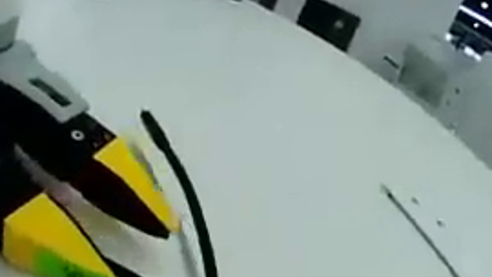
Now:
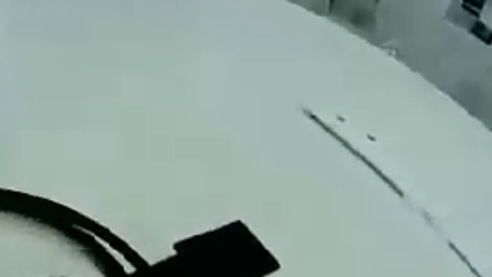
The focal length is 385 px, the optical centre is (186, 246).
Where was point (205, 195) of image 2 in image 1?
[291, 263]
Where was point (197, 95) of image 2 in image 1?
[286, 156]
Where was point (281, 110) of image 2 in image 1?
[361, 184]
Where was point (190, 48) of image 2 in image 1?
[279, 104]
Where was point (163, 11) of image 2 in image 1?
[252, 60]
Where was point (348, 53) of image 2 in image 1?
[420, 131]
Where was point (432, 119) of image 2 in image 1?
out of view
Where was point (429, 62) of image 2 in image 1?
[488, 146]
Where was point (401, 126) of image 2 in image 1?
[465, 215]
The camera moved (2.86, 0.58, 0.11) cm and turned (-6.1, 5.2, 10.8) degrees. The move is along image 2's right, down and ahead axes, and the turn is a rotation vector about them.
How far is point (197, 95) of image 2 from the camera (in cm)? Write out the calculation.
In image 1: (286, 156)
Lens distortion: too large to triangulate
Estimated depth ≈ 30.4 cm
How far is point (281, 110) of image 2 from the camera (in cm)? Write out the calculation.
In image 1: (361, 184)
Lens distortion: too large to triangulate
Estimated depth ≈ 32.2 cm
